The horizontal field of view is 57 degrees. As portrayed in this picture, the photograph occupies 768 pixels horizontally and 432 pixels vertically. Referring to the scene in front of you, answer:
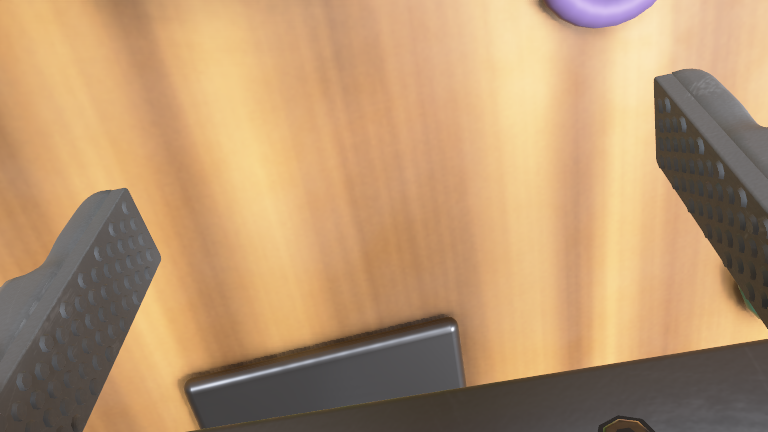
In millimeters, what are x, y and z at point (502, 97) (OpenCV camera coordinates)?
(40, -40, 240)

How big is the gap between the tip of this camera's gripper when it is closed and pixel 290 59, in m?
0.085

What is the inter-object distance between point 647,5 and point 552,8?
30 mm

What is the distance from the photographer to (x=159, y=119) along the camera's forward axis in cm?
22.4

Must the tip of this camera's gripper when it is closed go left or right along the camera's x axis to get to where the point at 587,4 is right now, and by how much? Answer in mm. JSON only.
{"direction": "right", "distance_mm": 61}

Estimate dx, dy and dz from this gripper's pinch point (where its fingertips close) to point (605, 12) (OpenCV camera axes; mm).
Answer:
(67, -53, 66)

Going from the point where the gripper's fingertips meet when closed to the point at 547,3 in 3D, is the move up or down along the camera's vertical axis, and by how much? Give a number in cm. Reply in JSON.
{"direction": "up", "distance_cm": 5.6}

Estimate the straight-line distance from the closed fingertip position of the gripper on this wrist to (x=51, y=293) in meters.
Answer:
0.069

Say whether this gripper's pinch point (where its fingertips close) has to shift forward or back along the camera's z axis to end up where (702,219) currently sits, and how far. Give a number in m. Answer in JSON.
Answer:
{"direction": "back", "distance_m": 0.026}

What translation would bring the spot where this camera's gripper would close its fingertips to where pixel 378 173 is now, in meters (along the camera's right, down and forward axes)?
(-0.003, -0.006, 0.094)

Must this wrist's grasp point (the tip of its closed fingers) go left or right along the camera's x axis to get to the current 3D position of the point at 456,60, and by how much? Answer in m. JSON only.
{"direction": "right", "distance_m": 0.023}

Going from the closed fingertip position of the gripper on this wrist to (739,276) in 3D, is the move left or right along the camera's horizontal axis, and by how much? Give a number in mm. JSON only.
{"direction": "right", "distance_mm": 56}

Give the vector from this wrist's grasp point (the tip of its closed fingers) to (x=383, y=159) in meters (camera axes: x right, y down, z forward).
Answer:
(-0.001, -0.010, 0.092)

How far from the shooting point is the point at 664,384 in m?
0.061

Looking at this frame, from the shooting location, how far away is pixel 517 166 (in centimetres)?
25.5

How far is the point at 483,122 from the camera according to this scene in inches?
9.58

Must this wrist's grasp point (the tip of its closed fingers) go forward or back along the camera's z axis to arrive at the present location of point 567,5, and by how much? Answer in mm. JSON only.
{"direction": "forward", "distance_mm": 63}

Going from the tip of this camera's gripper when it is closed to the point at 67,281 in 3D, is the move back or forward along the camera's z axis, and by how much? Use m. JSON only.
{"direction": "back", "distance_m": 0.026}
